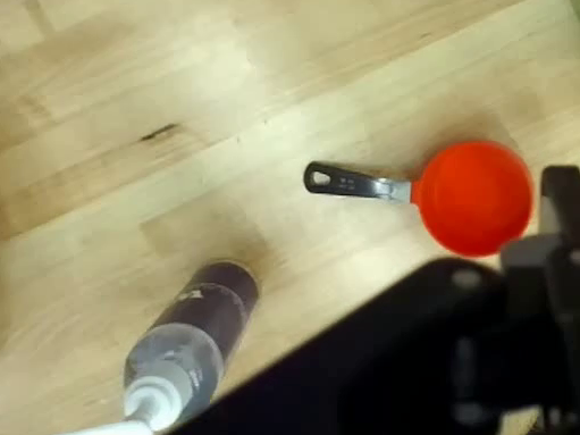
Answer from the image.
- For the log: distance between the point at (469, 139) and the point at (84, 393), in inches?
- Roughly 12.3 in in a straight line.
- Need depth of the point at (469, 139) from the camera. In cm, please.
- The depth is 54.7 cm.
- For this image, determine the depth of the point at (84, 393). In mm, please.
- It's about 618 mm away.
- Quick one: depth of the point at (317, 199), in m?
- About 0.570 m from the camera.
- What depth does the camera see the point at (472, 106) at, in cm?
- Maybe 54.3 cm.
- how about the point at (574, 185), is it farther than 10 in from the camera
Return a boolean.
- False
